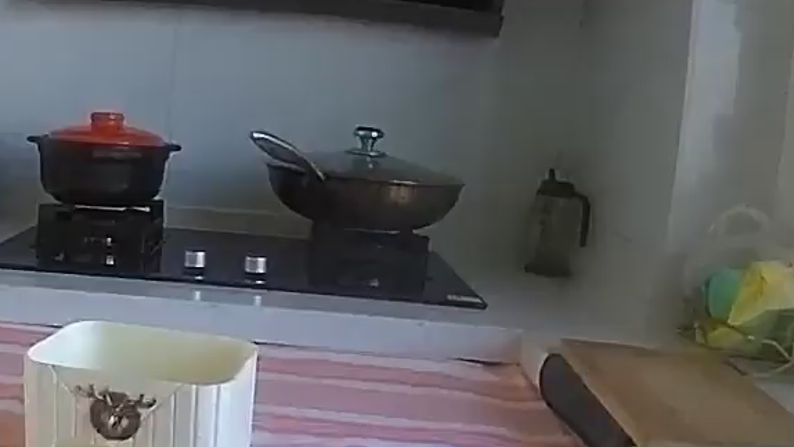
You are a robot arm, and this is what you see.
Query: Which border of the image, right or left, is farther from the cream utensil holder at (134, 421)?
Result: Right.
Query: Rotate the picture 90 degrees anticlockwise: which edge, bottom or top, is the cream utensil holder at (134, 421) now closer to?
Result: Bottom.
